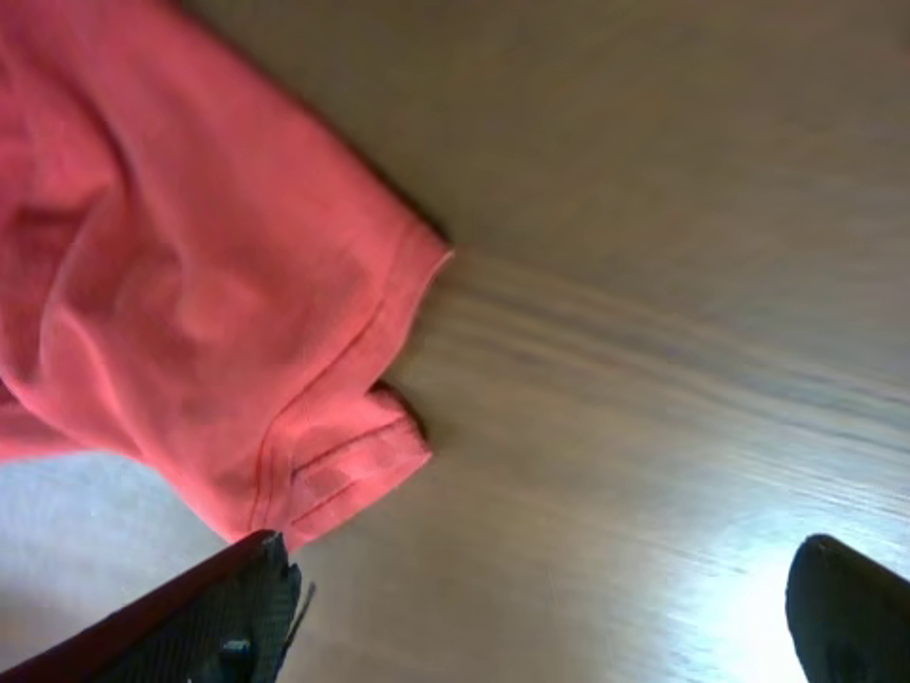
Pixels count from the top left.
the red cloth at 190,264 side-to-side offset: left: 14.8 cm
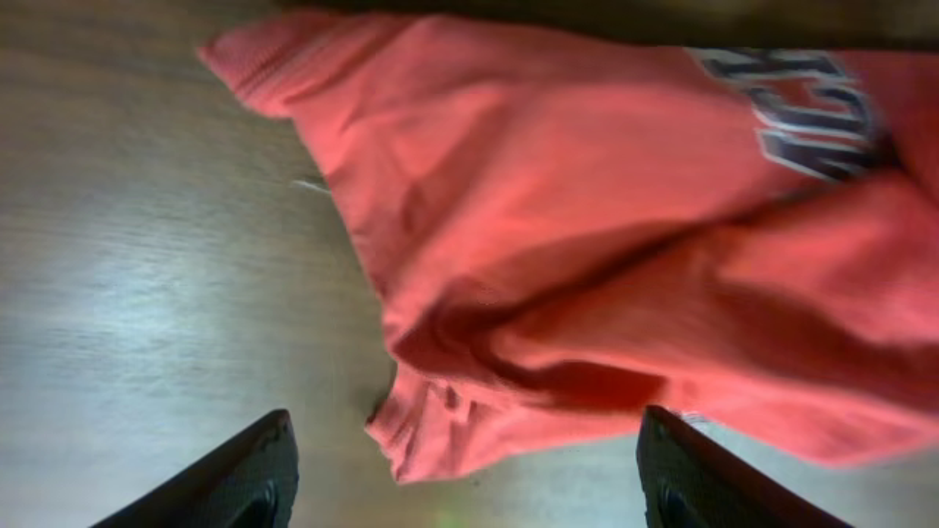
the red cloth at 624,257 side-to-side offset: right: 5.2 cm
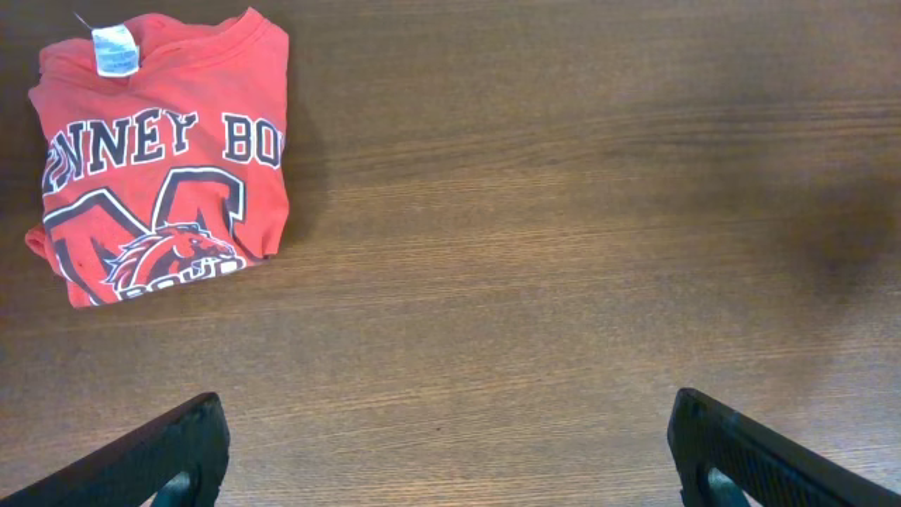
the T-shirt at 164,183 side-to-side offset: left: 18.7 cm
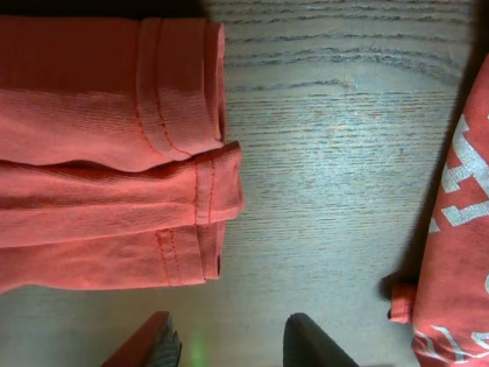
the red cloth at 49,166 side-to-side offset: left: 6.3 cm
